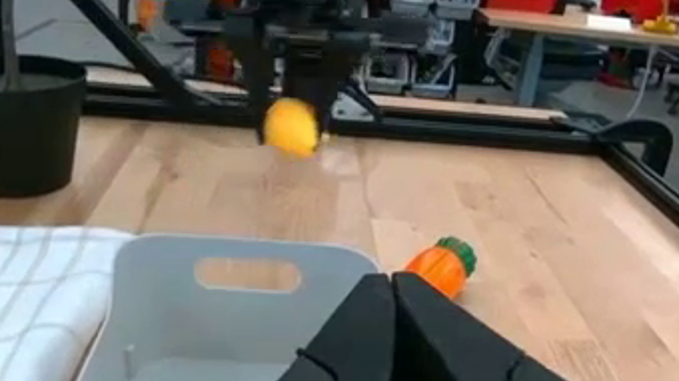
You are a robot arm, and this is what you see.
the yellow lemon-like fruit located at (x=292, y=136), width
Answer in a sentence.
A grasp on the yellow lemon-like fruit located at (x=292, y=136) requires a jaw opening of about 38 mm.
